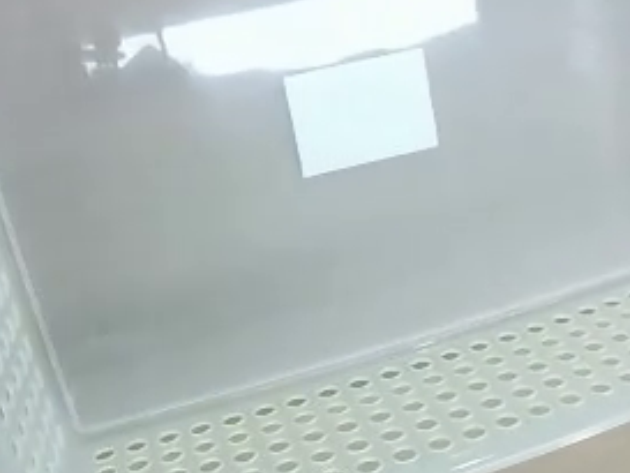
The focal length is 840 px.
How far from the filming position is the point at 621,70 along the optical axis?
0.309 meters

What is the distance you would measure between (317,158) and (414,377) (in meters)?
0.086

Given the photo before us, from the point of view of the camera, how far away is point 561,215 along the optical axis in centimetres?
31.8

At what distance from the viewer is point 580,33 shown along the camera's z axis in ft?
0.987

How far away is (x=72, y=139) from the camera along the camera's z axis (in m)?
0.266

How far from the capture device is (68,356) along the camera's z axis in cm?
28.4

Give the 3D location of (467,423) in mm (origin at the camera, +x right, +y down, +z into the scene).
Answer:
(51, 60, 268)

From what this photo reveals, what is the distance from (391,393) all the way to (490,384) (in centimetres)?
3.5

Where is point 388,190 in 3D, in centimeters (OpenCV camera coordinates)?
(2.7, -1.7, 29.8)

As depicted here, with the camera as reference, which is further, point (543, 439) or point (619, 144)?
point (619, 144)

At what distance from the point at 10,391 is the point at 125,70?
109mm

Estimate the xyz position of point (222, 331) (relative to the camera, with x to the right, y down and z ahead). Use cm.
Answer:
(-3.3, 3.4, 29.6)

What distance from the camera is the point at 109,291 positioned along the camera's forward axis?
0.925 ft

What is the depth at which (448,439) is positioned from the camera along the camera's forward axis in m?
0.261

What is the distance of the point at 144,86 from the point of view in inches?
10.52

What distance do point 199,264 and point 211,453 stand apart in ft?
0.214

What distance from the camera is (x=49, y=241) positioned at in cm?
27.2

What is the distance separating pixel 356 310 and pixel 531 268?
0.238ft

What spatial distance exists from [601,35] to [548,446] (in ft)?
0.506

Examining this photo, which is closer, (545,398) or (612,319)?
(545,398)
